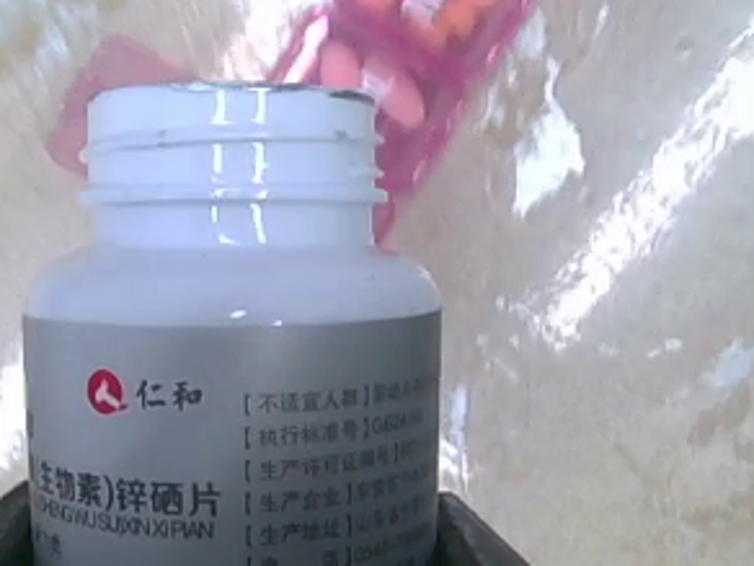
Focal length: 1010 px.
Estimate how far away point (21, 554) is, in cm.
12.2
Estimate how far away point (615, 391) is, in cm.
24.8
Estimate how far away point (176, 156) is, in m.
0.106
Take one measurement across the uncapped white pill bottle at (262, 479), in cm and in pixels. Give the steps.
True size ≈ 4.7 cm
Opposite edges: (29, 479), (437, 479)
Apparent size = 437 − 29 = 408 px
